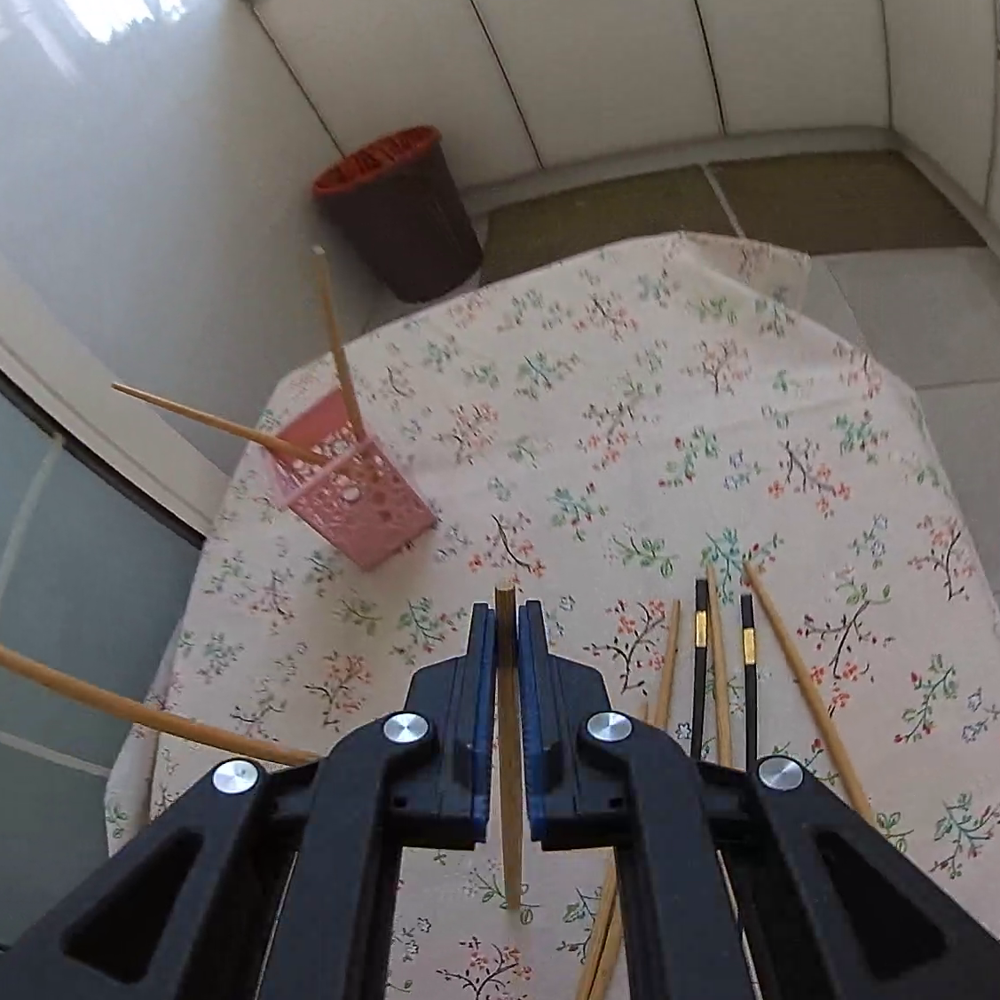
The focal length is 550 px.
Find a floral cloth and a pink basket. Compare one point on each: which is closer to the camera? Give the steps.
Floral cloth: pixel (627, 416), depth ≈ 38.9 cm
Pink basket: pixel (356, 500), depth ≈ 34.8 cm
Comparison: 34.8 < 38.9
Closer to the camera: pink basket
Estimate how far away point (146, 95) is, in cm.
51.2
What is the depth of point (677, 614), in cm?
29.6
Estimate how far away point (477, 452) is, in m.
0.42
